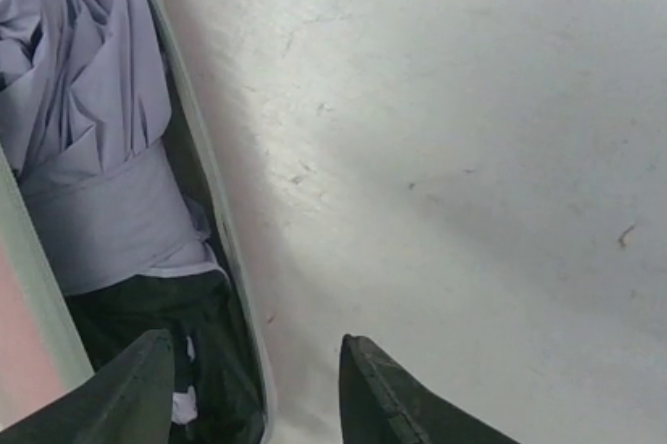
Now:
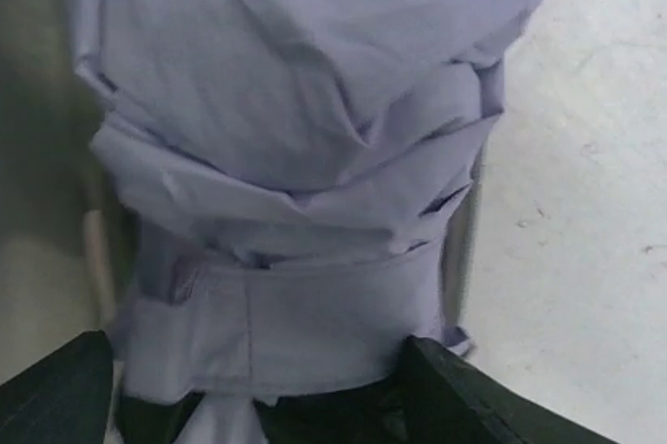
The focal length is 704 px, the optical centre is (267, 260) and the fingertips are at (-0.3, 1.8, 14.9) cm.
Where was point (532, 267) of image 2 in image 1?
[322, 217]
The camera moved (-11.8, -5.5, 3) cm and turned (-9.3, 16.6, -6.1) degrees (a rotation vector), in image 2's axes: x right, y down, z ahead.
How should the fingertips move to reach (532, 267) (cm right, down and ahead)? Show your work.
Match in image 1: (322, 217)
Lens distortion: small
With the camera's turn undone = (322, 217) rotated by (9.3, -16.6, 6.1) degrees = (125, 93)
Disparity in x = 125 - 532 = -407 px
Pixels from centre = 125 - 267 = -142 px
Depth = (focal length × move right - pixels from centre × move ahead) / disparity = (704 × (-11.8) - (-142) × 3) / (-407) = (-8307.2 - (-426)) / (-407) = -7881.2 / (-407) = 19.4 cm
Right of the camera = (x - centre x) × depth / focal length = (532 - 267) × 19.4 / 704 = 7.3 cm
Down from the camera = (y - centre y) × depth / focal length = (267 - 260) × 19.4 / 704 = 0.2 cm
Offset = (right, down, depth) - fingertips = (7.3, 0.2, 19.4) - (-0.3, 1.8, 14.9) = (7.6, -1.6, 4.5) cm
Between the fingers? no
